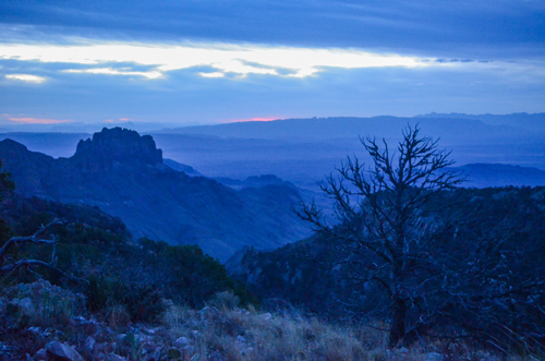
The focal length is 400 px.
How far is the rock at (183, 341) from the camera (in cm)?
518.8
